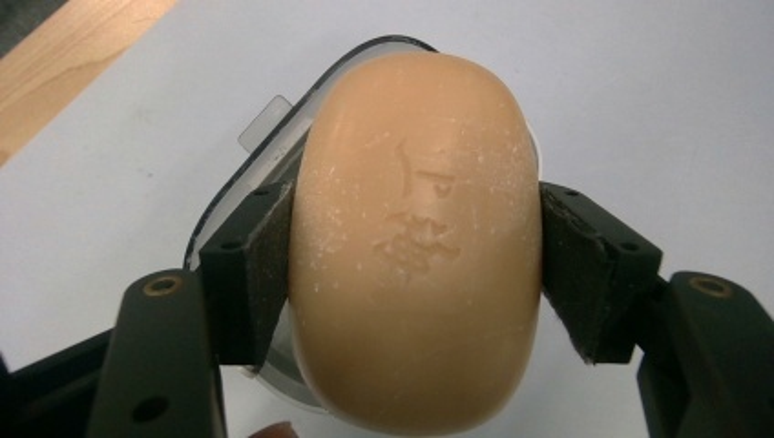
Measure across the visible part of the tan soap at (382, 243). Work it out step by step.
True size ≈ 5.8 cm
Endpoints: (291, 243), (539, 243)
Apparent size = 539 - 291 = 248 px
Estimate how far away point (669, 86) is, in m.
0.198
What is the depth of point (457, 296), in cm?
7.9
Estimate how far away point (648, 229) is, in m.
0.185
